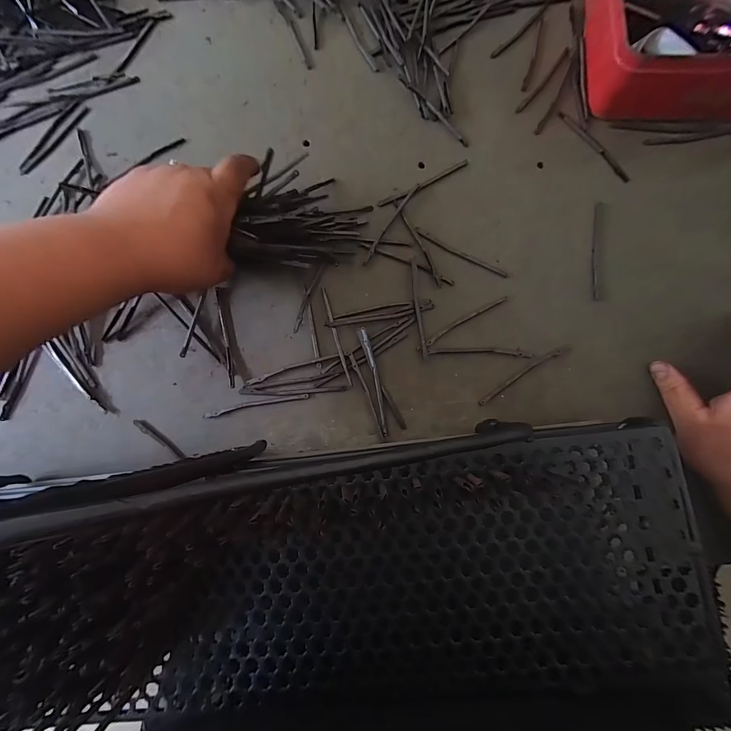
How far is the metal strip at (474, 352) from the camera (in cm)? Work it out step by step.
Edges: (428, 350), (529, 353)
Actual span ≈ 9.2 cm
Apparent span = sqrt((529 - 428)^2 + (353 - 350)^2) = 101 px
Focal length ≈ 340 px
Depth = focal length * actual span / apparent span = 340 * 9.2 / 101 = 31.0 cm
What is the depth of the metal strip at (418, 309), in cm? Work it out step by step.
Edges: (411, 259), (424, 359)
Actual span ≈ 9.2 cm
Apparent span = sqrt((424 - 411)^2 + (359 - 259)^2) = 101 px
Depth = focal length * actual span / apparent span = 340 * 9.2 / 101 = 31.0 cm
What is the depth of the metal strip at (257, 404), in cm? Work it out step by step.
Edges: (205, 415), (308, 394)
Actual span ≈ 9.6 cm
Apparent span = sqrt((308 - 205)^2 + (415 - 394)^2) = 105 px
Depth = focal length * actual span / apparent span = 340 * 9.6 / 105 = 31.1 cm
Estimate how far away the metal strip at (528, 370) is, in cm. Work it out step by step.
Edges: (478, 402), (567, 345)
Actual span ≈ 9.5 cm
Apparent span = sqrt((567 - 478)^2 + (402 - 345)^2) = 106 px
Depth = focal length * actual span / apparent span = 340 * 9.5 / 106 = 30.5 cm
